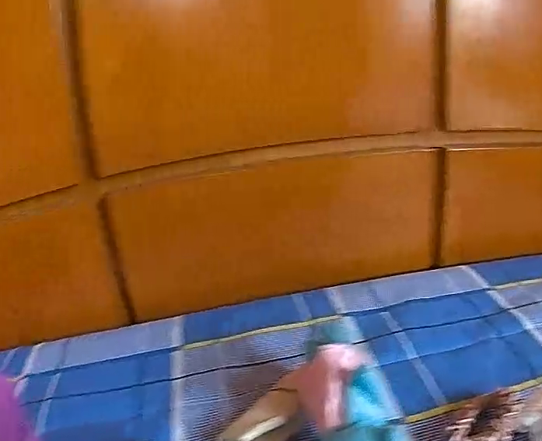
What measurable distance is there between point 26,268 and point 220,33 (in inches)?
12.85

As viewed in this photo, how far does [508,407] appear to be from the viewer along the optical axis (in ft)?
0.97

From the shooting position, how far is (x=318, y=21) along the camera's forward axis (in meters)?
0.47

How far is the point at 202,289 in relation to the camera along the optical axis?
0.55m

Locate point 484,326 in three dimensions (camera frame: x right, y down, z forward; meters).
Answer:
(0.214, 0.102, 0.438)

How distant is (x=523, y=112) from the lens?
1.756 feet

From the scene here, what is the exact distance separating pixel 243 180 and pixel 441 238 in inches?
10.17

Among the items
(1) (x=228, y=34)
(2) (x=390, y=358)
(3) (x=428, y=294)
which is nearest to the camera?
(2) (x=390, y=358)

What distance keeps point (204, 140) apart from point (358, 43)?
0.19m

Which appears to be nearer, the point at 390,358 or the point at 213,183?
the point at 390,358

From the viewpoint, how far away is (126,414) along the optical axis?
0.38 m

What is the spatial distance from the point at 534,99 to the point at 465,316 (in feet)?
0.99

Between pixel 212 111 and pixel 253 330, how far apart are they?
23.0 cm

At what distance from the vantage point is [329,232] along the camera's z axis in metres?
0.55

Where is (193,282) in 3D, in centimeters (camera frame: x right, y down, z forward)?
(-9.0, 6.9, 54.5)

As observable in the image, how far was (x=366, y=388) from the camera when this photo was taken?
0.28 m

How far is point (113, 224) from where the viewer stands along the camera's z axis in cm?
50.7

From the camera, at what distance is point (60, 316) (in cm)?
52.6

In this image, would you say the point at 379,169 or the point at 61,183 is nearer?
the point at 61,183

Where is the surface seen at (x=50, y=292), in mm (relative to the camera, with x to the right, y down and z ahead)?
(-260, 69, 515)

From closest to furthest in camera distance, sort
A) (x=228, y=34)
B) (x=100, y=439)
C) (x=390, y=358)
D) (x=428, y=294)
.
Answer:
(x=100, y=439), (x=390, y=358), (x=228, y=34), (x=428, y=294)

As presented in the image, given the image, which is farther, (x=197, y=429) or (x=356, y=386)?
(x=197, y=429)

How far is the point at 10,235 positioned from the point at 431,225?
1.641 ft
